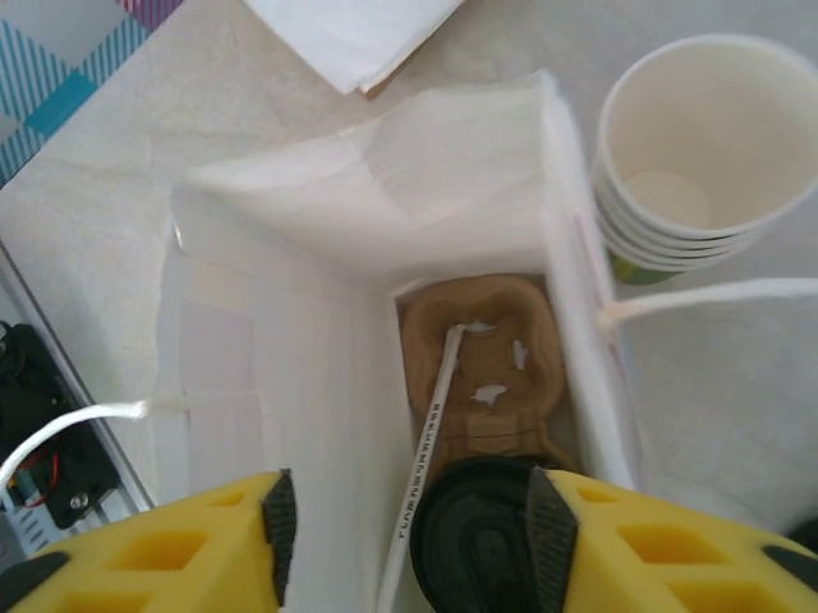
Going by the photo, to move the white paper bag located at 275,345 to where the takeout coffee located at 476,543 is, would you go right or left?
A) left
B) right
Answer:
B
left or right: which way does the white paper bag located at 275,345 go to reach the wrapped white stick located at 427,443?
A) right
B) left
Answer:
A
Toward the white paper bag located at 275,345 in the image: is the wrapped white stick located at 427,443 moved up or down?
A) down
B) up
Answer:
B
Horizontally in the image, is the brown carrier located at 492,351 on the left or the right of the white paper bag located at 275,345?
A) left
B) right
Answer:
B
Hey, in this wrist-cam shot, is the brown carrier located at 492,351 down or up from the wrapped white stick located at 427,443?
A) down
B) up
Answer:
B
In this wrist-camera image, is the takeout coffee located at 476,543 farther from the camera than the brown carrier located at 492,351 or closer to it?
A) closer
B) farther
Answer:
A
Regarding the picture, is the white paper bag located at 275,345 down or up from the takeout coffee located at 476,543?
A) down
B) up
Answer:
B
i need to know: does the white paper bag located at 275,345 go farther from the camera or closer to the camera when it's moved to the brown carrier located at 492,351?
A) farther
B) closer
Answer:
A
